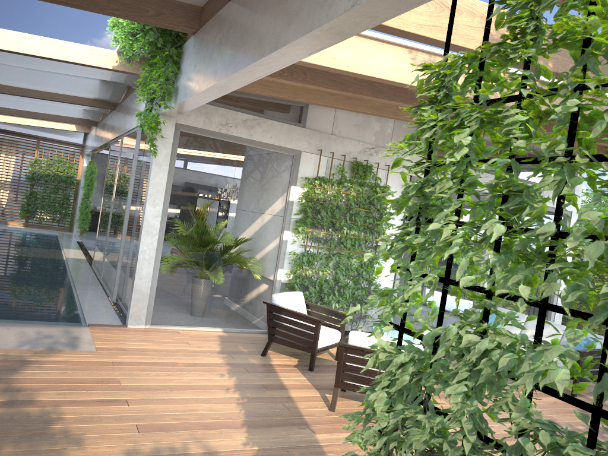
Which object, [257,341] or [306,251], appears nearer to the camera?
[257,341]

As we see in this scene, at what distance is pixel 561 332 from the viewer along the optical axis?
758 centimetres

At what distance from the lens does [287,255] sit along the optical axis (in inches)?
299

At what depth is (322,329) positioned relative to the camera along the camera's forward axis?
6379 mm

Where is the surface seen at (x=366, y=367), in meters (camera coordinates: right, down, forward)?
(0.24, 0.53, 2.02)

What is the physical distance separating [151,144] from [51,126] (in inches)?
497

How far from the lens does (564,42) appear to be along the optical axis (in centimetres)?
149

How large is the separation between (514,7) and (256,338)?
19.8ft

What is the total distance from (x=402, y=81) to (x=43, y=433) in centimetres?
446

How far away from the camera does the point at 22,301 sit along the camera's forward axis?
7479mm

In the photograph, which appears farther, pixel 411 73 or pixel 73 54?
pixel 73 54

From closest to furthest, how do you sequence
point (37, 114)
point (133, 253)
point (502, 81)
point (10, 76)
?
1. point (502, 81)
2. point (133, 253)
3. point (10, 76)
4. point (37, 114)

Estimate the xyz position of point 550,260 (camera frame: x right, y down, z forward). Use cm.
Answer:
(70, 9, 149)

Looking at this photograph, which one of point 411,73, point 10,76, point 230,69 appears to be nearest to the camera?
point 230,69

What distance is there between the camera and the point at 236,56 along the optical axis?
4.06 meters

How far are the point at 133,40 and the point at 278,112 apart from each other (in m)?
2.11

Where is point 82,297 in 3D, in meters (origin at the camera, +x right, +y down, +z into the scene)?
(-3.41, 1.07, 8.10)

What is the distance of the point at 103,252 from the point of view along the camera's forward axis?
392 inches

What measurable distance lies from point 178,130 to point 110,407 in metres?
3.72

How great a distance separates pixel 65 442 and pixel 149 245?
11.3 ft

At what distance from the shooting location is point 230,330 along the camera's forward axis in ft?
23.8

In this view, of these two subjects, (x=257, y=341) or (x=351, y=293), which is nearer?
(x=257, y=341)

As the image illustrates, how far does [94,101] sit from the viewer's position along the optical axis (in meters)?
11.3
